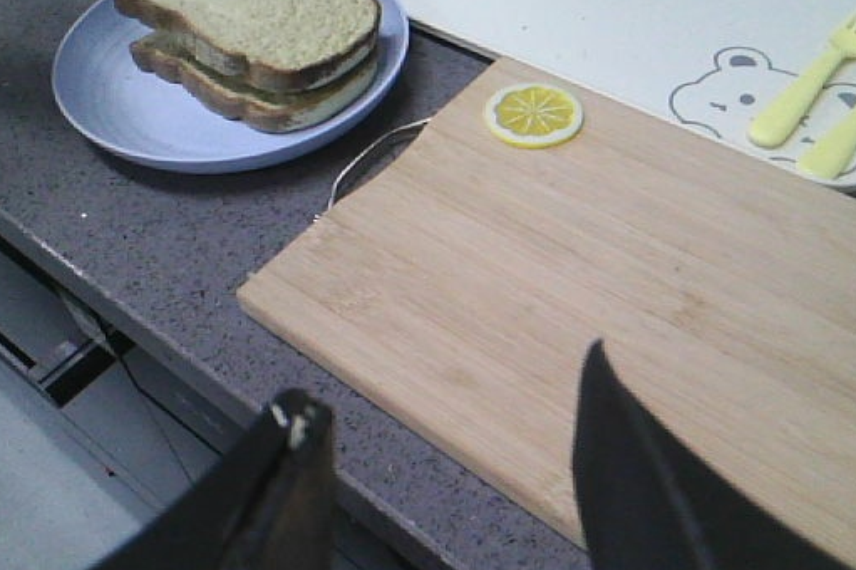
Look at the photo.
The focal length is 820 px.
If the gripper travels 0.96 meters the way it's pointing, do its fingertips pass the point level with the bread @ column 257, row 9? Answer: Yep.
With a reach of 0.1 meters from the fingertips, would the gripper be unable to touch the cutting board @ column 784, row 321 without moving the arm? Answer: Yep.
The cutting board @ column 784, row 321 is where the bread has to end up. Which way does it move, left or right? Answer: Right.
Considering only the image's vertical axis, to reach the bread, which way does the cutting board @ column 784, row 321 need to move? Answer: Up.
